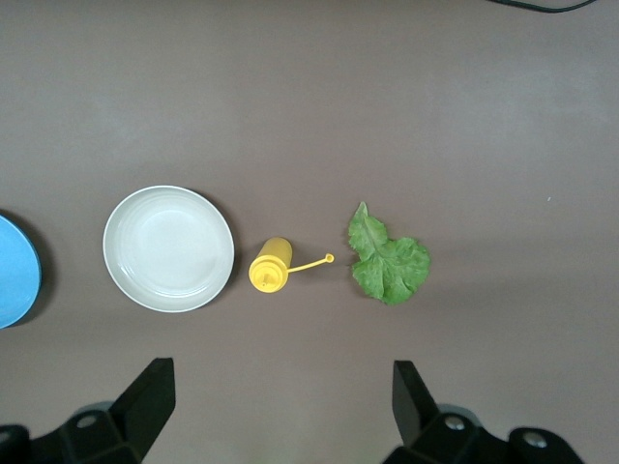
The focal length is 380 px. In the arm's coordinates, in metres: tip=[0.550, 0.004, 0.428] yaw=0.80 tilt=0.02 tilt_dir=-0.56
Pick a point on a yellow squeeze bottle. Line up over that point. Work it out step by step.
Yellow squeeze bottle: pixel (269, 270)
Where the gripper would land: (301, 233)
Gap right in the image: about -0.036 m
Gap up in the image: about -0.022 m
Image right, in the arm's axes = (cos(yaw), sin(yaw)) = (cos(0.80), sin(0.80)) = (0.697, 0.717)
Image up, in the arm's axes = (-sin(yaw), cos(yaw)) = (-0.717, 0.697)
Move = gap right * image right + gap up * image up = -0.036 * (0.697, 0.717) + (-0.022) * (-0.717, 0.697) = (-0.009, -0.041) m
Target = tip + move = (0.550, 0.004) + (-0.009, -0.041) = (0.541, -0.037) m
Distance to move = sqrt((-0.009)^2 + (-0.041)^2) = 0.042 m
Lined up before the move (within 0.02 m)? 0.042 >= 0.02, so no
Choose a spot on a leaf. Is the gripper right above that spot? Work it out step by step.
Leaf: pixel (392, 268)
Where the gripper would land: (301, 233)
Gap right in the image: about 0.142 m
Gap up in the image: about -0.054 m
Image right, in the arm's axes = (cos(yaw), sin(yaw)) = (cos(0.80), sin(0.80)) = (0.697, 0.717)
Image up, in the arm's axes = (-sin(yaw), cos(yaw)) = (-0.717, 0.697)
Move = gap right * image right + gap up * image up = 0.142 * (0.697, 0.717) + (-0.054) * (-0.717, 0.697) = (0.138, 0.064) m
Target = tip + move = (0.550, 0.004) + (0.138, 0.064) = (0.688, 0.068) m
Distance to move = sqrt(0.138^2 + 0.064^2) = 0.152 m
Lined up (within 0.02 m)? 0.152 >= 0.02, so no
